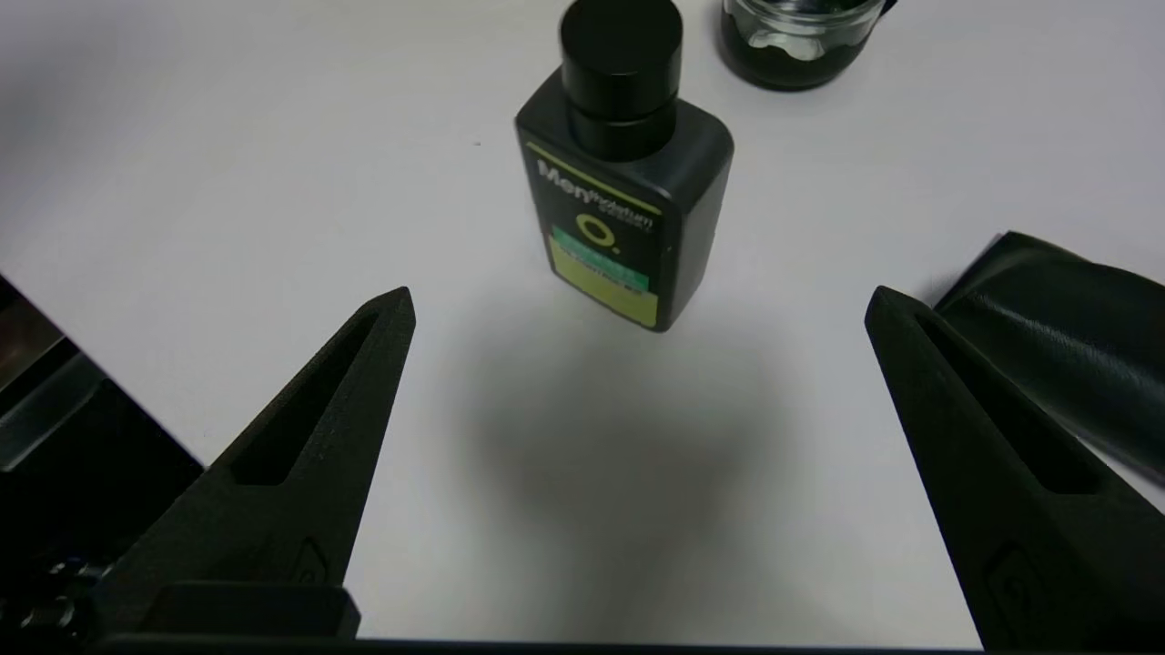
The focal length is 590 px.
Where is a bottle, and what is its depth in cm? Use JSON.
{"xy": [624, 151], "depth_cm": 17.1}
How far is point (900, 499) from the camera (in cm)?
23.5
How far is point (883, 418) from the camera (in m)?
0.249
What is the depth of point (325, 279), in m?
0.286
